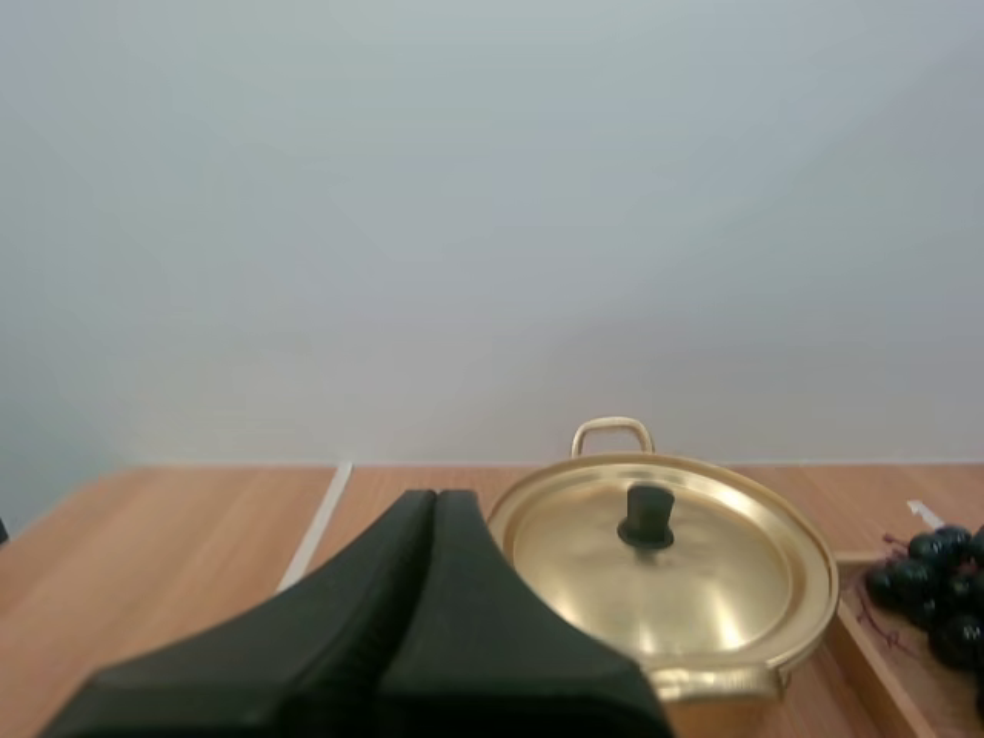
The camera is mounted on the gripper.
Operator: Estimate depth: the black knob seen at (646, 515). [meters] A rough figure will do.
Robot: I'd estimate 0.28 meters.
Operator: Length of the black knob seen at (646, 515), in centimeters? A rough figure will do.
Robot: I'd guess 3 centimeters.
